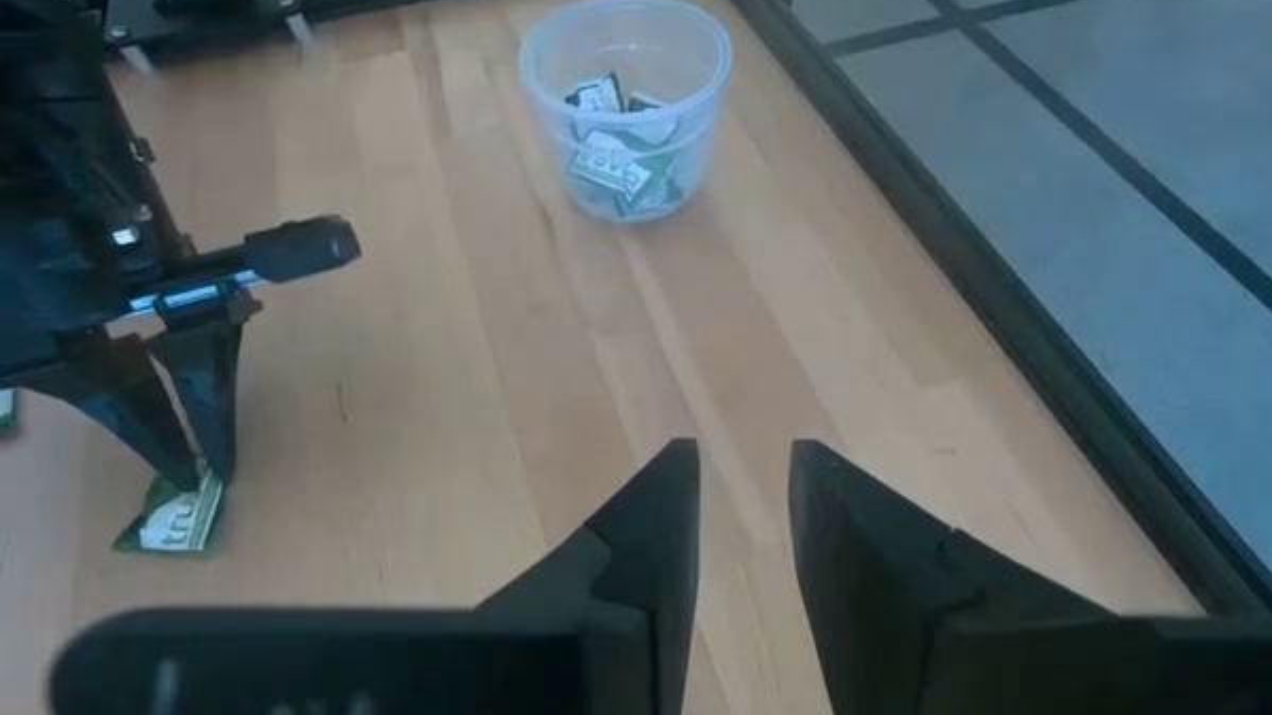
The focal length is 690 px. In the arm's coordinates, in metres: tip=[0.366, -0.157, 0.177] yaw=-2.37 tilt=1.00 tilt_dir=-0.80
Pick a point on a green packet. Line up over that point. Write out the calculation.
Green packet: pixel (173, 527)
Where the gripper would land: (707, 709)
Error right in the picture ~ -0.229 m
Error up in the picture ~ 0.069 m
Picture right, in the arm's axes = (cos(yaw), sin(yaw)) = (cos(-2.37), sin(-2.37)) = (-0.717, -0.697)
Picture up, in the arm's axes = (-sin(yaw), cos(yaw)) = (0.697, -0.717)
Move = error right * picture right + error up * picture up = -0.229 * (-0.717, -0.697) + 0.069 * (0.697, -0.717) = (0.212, 0.110) m
Target = tip + move = (0.366, -0.157) + (0.212, 0.110) = (0.578, -0.047) m
Length of the move = sqrt(0.212**2 + 0.110**2) = 0.239 m
Lined up before moving (within 0.02 m)? 0.239 >= 0.02, so no
